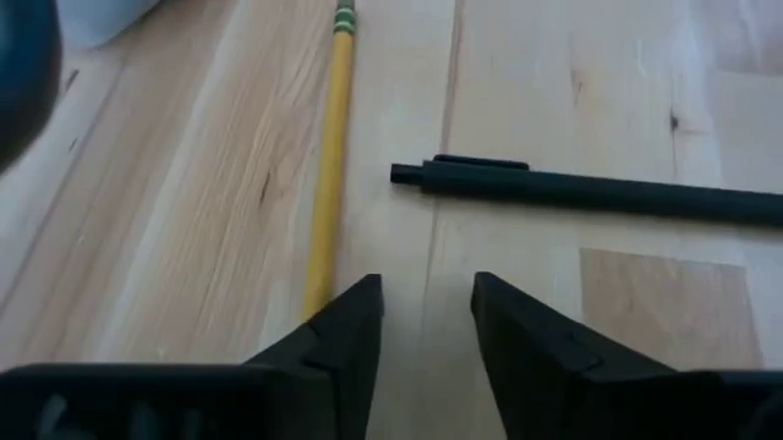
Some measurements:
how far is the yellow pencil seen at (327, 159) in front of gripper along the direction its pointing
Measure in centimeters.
Around 3.0 cm forward.
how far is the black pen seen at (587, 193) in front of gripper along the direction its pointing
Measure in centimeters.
Around 1.6 cm forward.
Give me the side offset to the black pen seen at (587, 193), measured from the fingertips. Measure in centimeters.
Around 4.7 cm to the right.
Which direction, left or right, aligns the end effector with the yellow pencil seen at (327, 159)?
Easy: left.
